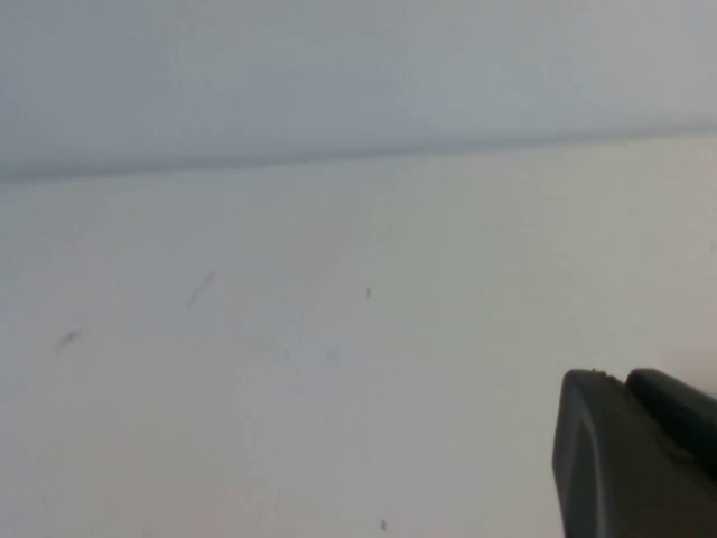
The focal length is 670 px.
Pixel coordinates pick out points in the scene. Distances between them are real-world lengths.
1. Next, the distance between the spot at pixel column 617, row 389 and the spot at pixel column 618, row 160.
Approx. 21.7 inches
2. Next, the distance between the spot at pixel column 236, row 181 and the spot at pixel column 513, row 308.
Approx. 13.2 inches
3. Next, the distance between the spot at pixel column 183, row 335 and the spot at pixel column 368, row 356.
Approx. 5.4 inches
4. Report the depth value at the spot at pixel column 617, row 389.
Approx. 4.0 inches
5. The spot at pixel column 368, row 356: more than 9 inches from the lens or not?
Yes
